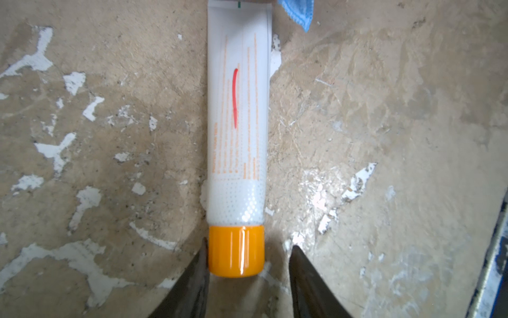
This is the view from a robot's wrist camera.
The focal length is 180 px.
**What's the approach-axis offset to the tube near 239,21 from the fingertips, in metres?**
0.071 metres in the pointing direction.

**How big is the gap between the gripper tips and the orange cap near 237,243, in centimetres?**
1.5 centimetres, roughly.

